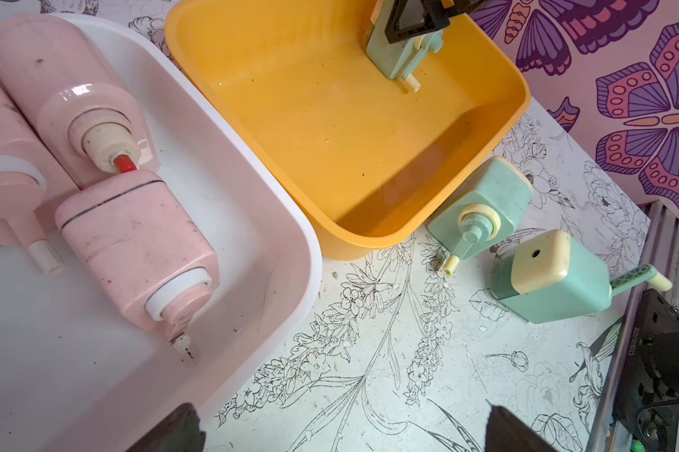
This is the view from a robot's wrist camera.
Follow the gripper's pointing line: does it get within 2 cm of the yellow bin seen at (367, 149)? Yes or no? no
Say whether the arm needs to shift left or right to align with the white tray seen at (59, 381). left
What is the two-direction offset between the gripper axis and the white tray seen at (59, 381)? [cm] left 17.5 cm and down 5.9 cm
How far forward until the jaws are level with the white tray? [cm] 6.6 cm
